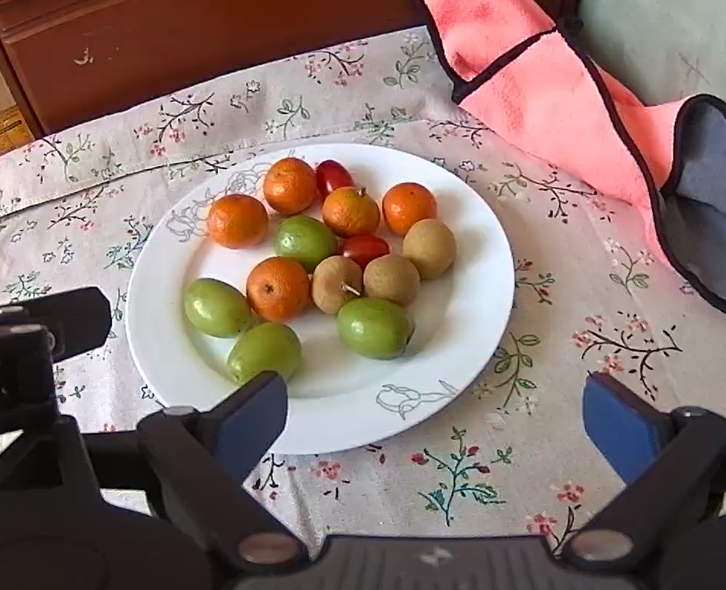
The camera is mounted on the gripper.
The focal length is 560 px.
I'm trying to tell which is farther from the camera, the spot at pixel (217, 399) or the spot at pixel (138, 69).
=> The spot at pixel (138, 69), it's more distant.
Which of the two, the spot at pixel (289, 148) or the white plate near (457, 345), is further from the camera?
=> The spot at pixel (289, 148) is further away.
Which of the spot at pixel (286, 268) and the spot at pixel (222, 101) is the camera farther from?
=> The spot at pixel (222, 101), I'd say.
